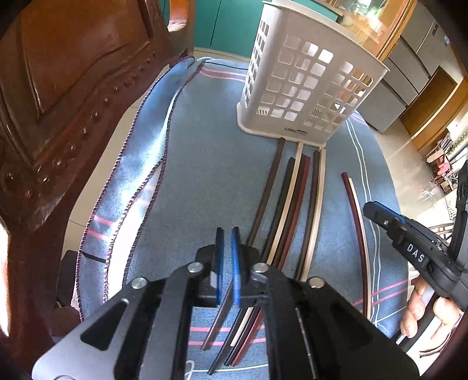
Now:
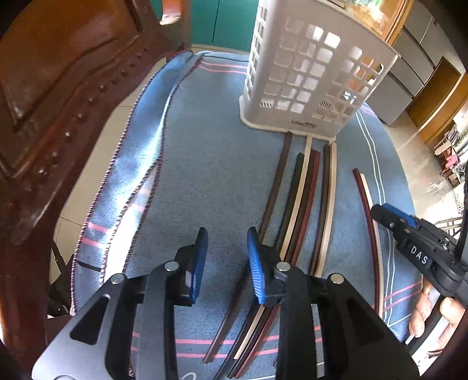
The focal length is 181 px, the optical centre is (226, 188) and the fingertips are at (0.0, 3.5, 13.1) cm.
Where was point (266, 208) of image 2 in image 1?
[259, 207]
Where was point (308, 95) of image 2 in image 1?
[301, 105]
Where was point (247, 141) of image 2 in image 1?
[243, 145]
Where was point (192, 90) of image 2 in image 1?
[193, 95]
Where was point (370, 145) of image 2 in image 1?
[358, 152]
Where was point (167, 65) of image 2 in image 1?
[170, 70]
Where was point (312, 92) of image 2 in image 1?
[305, 102]
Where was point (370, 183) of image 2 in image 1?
[357, 187]
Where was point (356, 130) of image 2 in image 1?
[345, 137]
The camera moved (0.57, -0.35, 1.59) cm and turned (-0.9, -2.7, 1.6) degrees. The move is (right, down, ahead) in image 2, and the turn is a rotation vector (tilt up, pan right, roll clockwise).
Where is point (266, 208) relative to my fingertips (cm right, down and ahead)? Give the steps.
Same point in image 1: (259, 207)
Lens distortion: small
Without the rotation = (259, 207) rotated by (0.9, 2.7, -1.6) degrees = (268, 203)
Shift in y = 203 - 208 = -5 px, too small to triangulate
Depth by eye ~ 15.4 cm
Right of the camera = (x - centre x) * depth / focal length = (266 - 226) * 15.4 / 181 = 3.4 cm
Down from the camera = (y - centre y) * depth / focal length = (208 - 188) * 15.4 / 181 = 1.7 cm
From the fingertips = (right, down, depth) - fingertips = (3.4, 1.7, 15.4) - (0.0, 3.5, 13.1) = (3.4, -1.8, 2.3) cm
Would the fingertips close on that exact spot? no
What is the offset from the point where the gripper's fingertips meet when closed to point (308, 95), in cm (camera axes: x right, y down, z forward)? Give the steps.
Same point in image 1: (301, 105)
Lens distortion: too large to triangulate
Depth by eye ~ 15.2 cm
Right of the camera ~ 8.3 cm
Down from the camera ~ -9.4 cm
From the fingertips = (right, down, depth) - fingertips = (8.3, -9.4, 15.2) - (0.0, 3.5, 13.1) = (8.3, -12.9, 2.1) cm
Would the fingertips close on that exact spot? no
